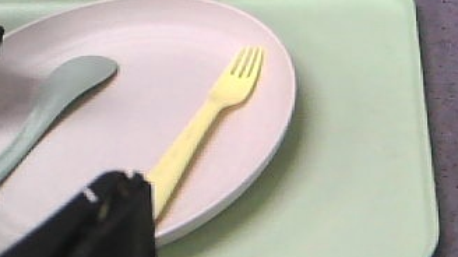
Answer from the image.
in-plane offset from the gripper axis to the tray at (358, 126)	1.5 cm to the right / 13.4 cm down
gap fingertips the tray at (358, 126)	30.7 cm
